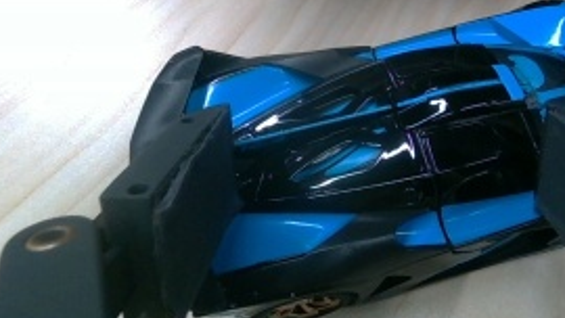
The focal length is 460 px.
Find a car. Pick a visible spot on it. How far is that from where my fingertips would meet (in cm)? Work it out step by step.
Where the fingertips would meet: pixel (382, 137), depth ≈ 11.4 cm
Car: pixel (388, 132), depth ≈ 9.3 cm
Ahead = object depth - fingertip depth = 9.3 - 11.4 = -2.1 cm
Right of the fingertips ≈ 0.0 cm
Down from the fingertips ≈ -0.2 cm
Straight-line distance = √(ahead² + right² + down²) = √((-2.1)² + 0.0² + (-0.2)²) = 2.1 cm
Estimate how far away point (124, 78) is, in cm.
16.2
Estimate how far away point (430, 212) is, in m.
0.101
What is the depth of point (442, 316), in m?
0.112
